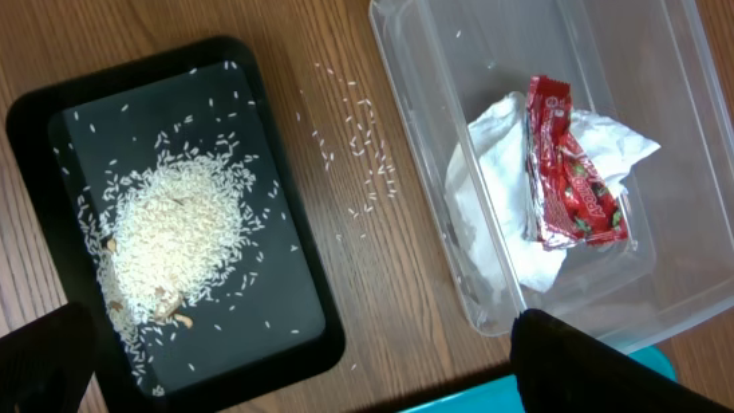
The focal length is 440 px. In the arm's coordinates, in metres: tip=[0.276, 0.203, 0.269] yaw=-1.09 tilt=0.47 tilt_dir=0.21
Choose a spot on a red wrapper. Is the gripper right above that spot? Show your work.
Red wrapper: at (575, 212)
Where the gripper would land: (261, 211)
Offset right in the picture ≈ 0.237 m
Offset up in the picture ≈ 0.005 m
Picture right, in the arm's axes = (cos(yaw), sin(yaw)) = (cos(-1.09), sin(-1.09)) = (0.462, -0.887)
Picture up, in the arm's axes = (-sin(yaw), cos(yaw)) = (0.887, 0.462)
Move = offset right × picture right + offset up × picture up = 0.237 × (0.462, -0.887) + 0.005 × (0.887, 0.462) = (0.114, -0.208) m
New position = tip + move = (0.276, 0.203) + (0.114, -0.208) = (0.390, -0.005) m
Distance to move = √(0.114² + (-0.208)²) = 0.237 m
Lined up (within 0.02 m)? 0.237 ≥ 0.02, so no
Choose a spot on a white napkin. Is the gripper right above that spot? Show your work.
White napkin: at (616, 146)
Where the gripper would land: (261, 211)
Offset right in the picture ≈ 0.279 m
Offset up in the picture ≈ 0.056 m
Picture right, in the arm's axes = (cos(yaw), sin(yaw)) = (cos(-1.09), sin(-1.09)) = (0.462, -0.887)
Picture up, in the arm's axes = (-sin(yaw), cos(yaw)) = (0.887, 0.462)
Move = offset right × picture right + offset up × picture up = 0.279 × (0.462, -0.887) + 0.056 × (0.887, 0.462) = (0.179, -0.222) m
New position = tip + move = (0.276, 0.203) + (0.179, -0.222) = (0.455, -0.019) m
Distance to move = √(0.179² + (-0.222)²) = 0.285 m
Lined up (within 0.02 m)? 0.285 ≥ 0.02, so no
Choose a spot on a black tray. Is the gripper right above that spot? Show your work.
Black tray: at (220, 366)
Where the gripper would land: (261, 211)
Offset right in the picture ≈ -0.033 m
Offset up in the picture ≈ -0.132 m
Picture right, in the arm's axes = (cos(yaw), sin(yaw)) = (cos(-1.09), sin(-1.09)) = (0.462, -0.887)
Picture up, in the arm's axes = (-sin(yaw), cos(yaw)) = (0.887, 0.462)
Move = offset right × picture right + offset up × picture up = -0.033 × (0.462, -0.887) + (-0.132) × (0.887, 0.462) = (-0.132, -0.032) m
New position = tip + move = (0.276, 0.203) + (-0.132, -0.032) = (0.144, 0.171) m
Distance to move = √((-0.132)² + (-0.032)²) = 0.136 m
Lined up (within 0.02 m)? 0.136 ≥ 0.02, so no
